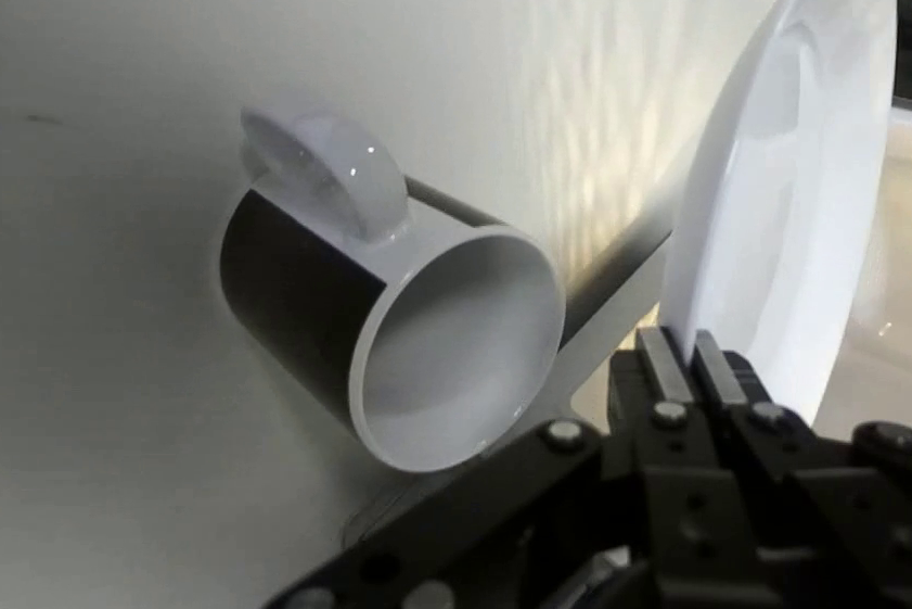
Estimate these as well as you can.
Q: Tell me how far into the scene the dark cylindrical mug sits, measured from the camera. [centimeters] Number only.
A: 27.2
Q: Tell me the actual length of the dark cylindrical mug. [centimeters] Number only.
A: 12.8
Q: Quick check: the dark cylindrical mug wider than 3cm? Answer yes or no.
A: yes
